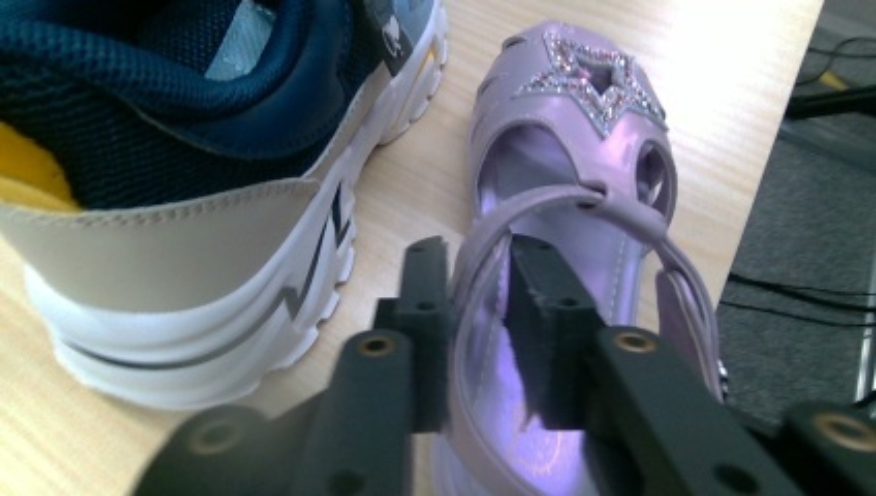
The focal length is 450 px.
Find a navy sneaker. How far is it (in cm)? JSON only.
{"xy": [205, 108], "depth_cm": 7.7}
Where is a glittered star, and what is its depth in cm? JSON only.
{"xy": [591, 75], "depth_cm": 14.1}
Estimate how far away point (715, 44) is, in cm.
22.0
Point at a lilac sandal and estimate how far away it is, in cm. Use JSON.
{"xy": [571, 158], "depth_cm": 11.5}
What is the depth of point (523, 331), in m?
0.087
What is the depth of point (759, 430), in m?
0.062
